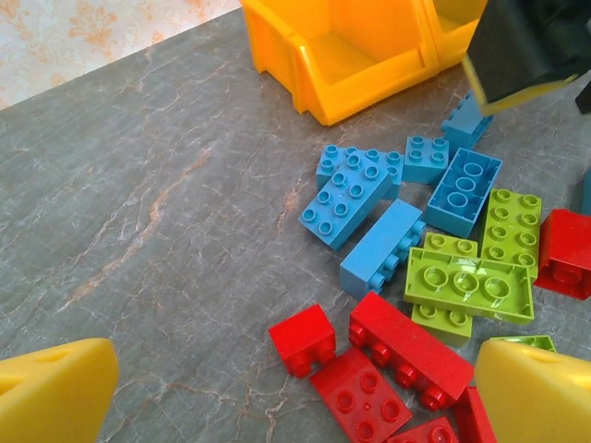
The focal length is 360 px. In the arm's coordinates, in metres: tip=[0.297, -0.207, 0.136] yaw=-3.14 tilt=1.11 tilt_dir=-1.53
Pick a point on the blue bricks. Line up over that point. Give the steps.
Blue bricks: at (352, 198)
Where the gripper would land: (318, 431)
Error right in the image ≈ 0.029 m
Error up in the image ≈ 0.133 m
Image right, in the arm's axes = (cos(yaw), sin(yaw)) = (cos(-3.14), sin(-3.14)) = (-1.000, -0.002)
Image up, in the arm's axes = (-sin(yaw), cos(yaw)) = (0.002, -1.000)
Move = error right * image right + error up * image up = 0.029 * (-1.000, -0.002) + 0.133 * (0.002, -1.000) = (-0.029, -0.133) m
Goal = tip + move = (0.297, -0.207) + (-0.029, -0.133) = (0.268, -0.340) m
Length of the move = sqrt((-0.029)^2 + (-0.133)^2) = 0.136 m
Lined up already (within 0.02 m)? 0.136 >= 0.02, so no
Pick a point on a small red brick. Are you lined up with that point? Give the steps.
Small red brick: at (303, 338)
Where the gripper would land: (318, 431)
Error right in the image ≈ -0.005 m
Error up in the image ≈ 0.040 m
Image right, in the arm's axes = (cos(yaw), sin(yaw)) = (cos(-3.14), sin(-3.14)) = (-1.000, -0.002)
Image up, in the arm's axes = (-sin(yaw), cos(yaw)) = (0.002, -1.000)
Move = error right * image right + error up * image up = -0.005 * (-1.000, -0.002) + 0.040 * (0.002, -1.000) = (0.005, -0.040) m
Goal = tip + move = (0.297, -0.207) + (0.005, -0.040) = (0.302, -0.247) m
Length of the move = sqrt(0.005^2 + (-0.040)^2) = 0.040 m
Lined up (within 0.02 m)? 0.040 >= 0.02, so no
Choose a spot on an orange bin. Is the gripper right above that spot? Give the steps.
Orange bin: at (341, 52)
Where the gripper would land: (318, 431)
Error right in the image ≈ 0.042 m
Error up in the image ≈ 0.371 m
Image right, in the arm's axes = (cos(yaw), sin(yaw)) = (cos(-3.14), sin(-3.14)) = (-1.000, -0.002)
Image up, in the arm's axes = (-sin(yaw), cos(yaw)) = (0.002, -1.000)
Move = error right * image right + error up * image up = 0.042 * (-1.000, -0.002) + 0.371 * (0.002, -1.000) = (-0.041, -0.371) m
Goal = tip + move = (0.297, -0.207) + (-0.041, -0.371) = (0.256, -0.578) m
Length of the move = sqrt((-0.041)^2 + (-0.371)^2) = 0.373 m
Lined up (within 0.02 m)? 0.373 >= 0.02, so no
